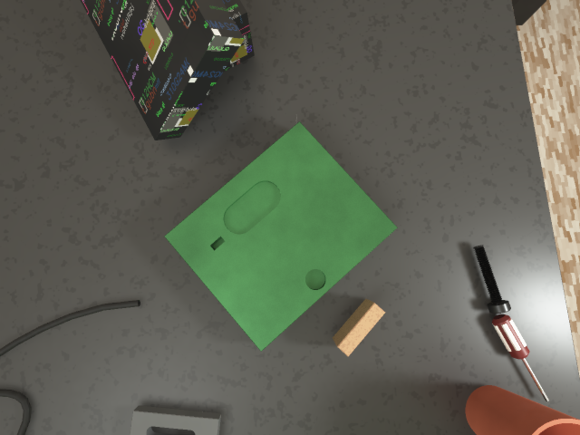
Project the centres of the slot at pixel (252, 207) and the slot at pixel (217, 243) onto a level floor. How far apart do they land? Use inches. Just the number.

1.8

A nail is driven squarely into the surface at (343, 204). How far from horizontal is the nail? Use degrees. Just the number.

90

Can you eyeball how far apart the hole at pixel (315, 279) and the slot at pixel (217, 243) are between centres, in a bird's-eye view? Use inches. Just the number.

3.7

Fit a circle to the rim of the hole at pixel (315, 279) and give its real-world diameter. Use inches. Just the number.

0.7

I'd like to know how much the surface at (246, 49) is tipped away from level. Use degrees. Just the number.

90

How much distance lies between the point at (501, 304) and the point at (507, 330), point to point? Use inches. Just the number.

0.9

